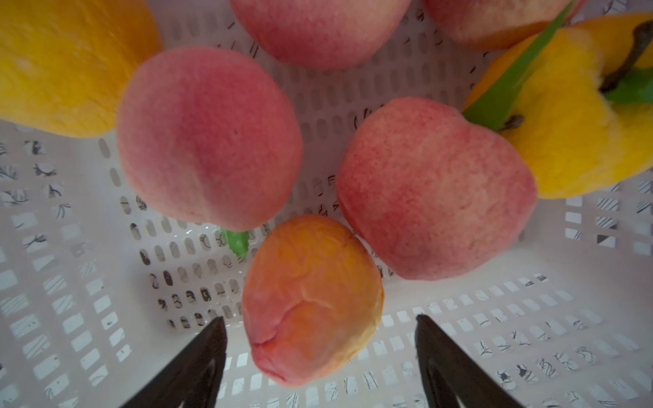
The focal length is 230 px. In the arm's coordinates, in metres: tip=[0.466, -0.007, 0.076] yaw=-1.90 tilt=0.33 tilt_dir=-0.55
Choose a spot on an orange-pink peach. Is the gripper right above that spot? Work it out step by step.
Orange-pink peach: pixel (320, 34)
Where the gripper would land: (322, 331)
Gap right in the picture ≈ -0.001 m
Gap up in the picture ≈ 0.104 m
Picture right, in the arm's axes = (cos(yaw), sin(yaw)) = (cos(-1.90), sin(-1.90)) = (-0.323, -0.946)
Picture up, in the arm's axes = (-sin(yaw), cos(yaw)) = (0.946, -0.323)
Move = gap right × picture right + gap up × picture up = -0.001 × (-0.323, -0.946) + 0.104 × (0.946, -0.323) = (0.099, -0.033) m
Goal = tip + move = (0.466, -0.007) + (0.099, -0.033) = (0.565, -0.040) m
Length of the move = √(0.099² + (-0.033)²) = 0.104 m
Lined up (within 0.02 m)? 0.104 ≥ 0.02, so no
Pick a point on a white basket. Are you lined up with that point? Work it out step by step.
White basket: pixel (116, 279)
Where the gripper would land: (322, 331)
Gap right in the picture ≈ -0.116 m
Gap up in the picture ≈ 0.002 m
Picture right, in the arm's axes = (cos(yaw), sin(yaw)) = (cos(-1.90), sin(-1.90)) = (-0.323, -0.946)
Picture up, in the arm's axes = (-sin(yaw), cos(yaw)) = (0.946, -0.323)
Move = gap right × picture right + gap up × picture up = -0.116 × (-0.323, -0.946) + 0.002 × (0.946, -0.323) = (0.039, 0.109) m
Goal = tip + move = (0.466, -0.007) + (0.039, 0.109) = (0.505, 0.102) m
Length of the move = √(0.039² + 0.109²) = 0.116 m
Lined up (within 0.02 m)? 0.116 ≥ 0.02, so no
